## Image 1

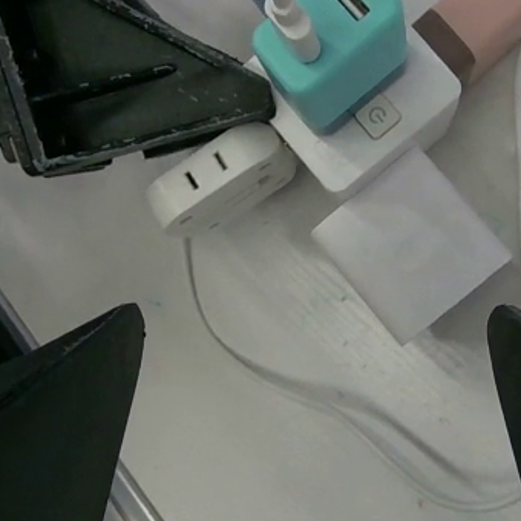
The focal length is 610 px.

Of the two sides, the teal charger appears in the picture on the right.
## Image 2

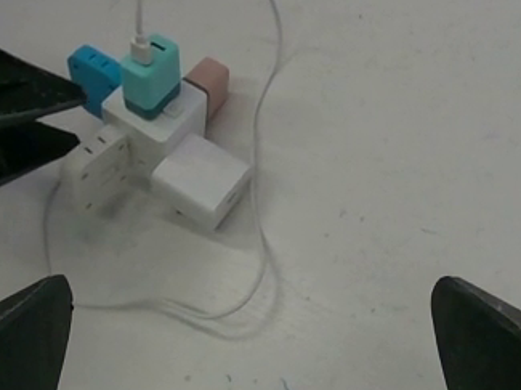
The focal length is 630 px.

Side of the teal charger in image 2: left.
